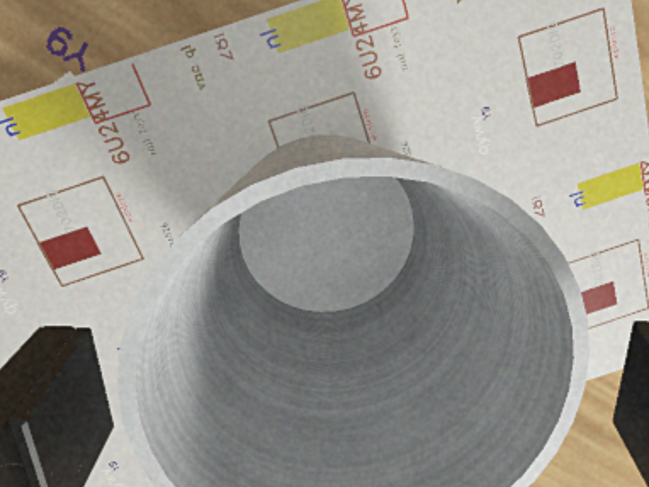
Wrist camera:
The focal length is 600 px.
**how much do we translate the arm in the plane at right angles to the fingers to target the book at x=192, y=116
I need it in centimetres.**
4.7 cm left and 1.7 cm up in the gripper's own frame.

**By how much should the gripper move forward to bring its tips level with the cup at x=352, y=347 (centimetres)?**
6.9 cm along the approach axis.

**gripper pushed 20 cm where it points... still short of the book at x=192, y=116? Yes or no?**
no

